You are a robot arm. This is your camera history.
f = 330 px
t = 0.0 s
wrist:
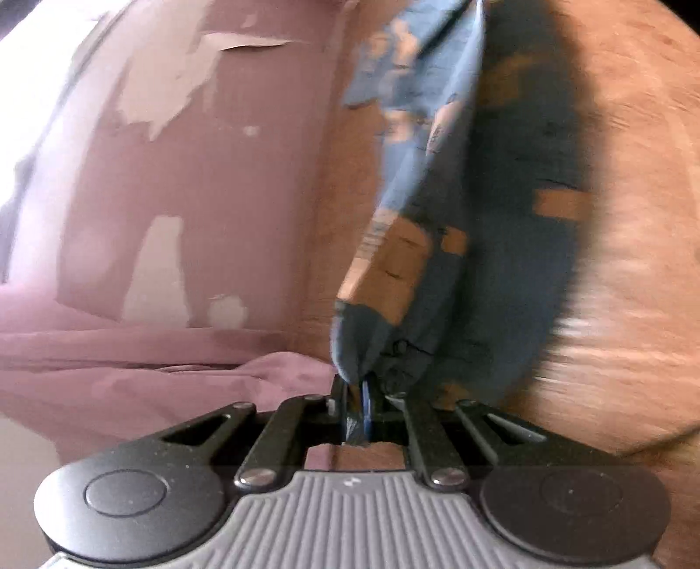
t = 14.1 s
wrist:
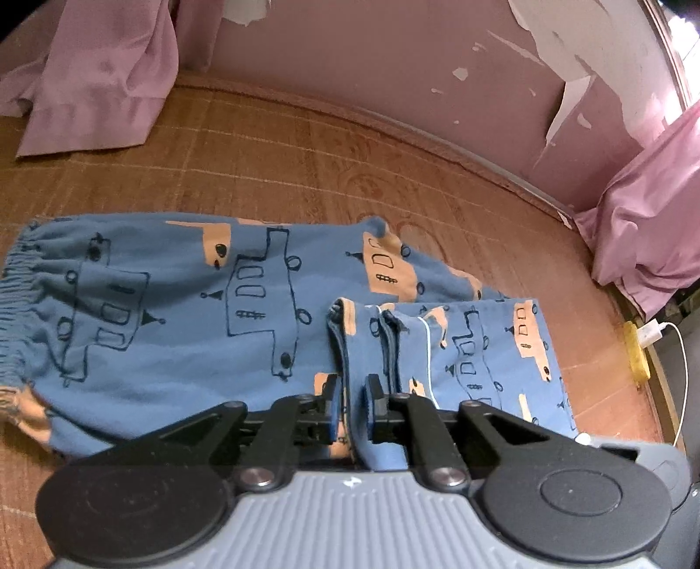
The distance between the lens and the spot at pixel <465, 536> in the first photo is 0.041m.
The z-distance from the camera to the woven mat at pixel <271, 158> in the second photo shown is 0.259m.
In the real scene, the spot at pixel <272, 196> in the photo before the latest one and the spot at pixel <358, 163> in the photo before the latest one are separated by 0.274m, point to point.
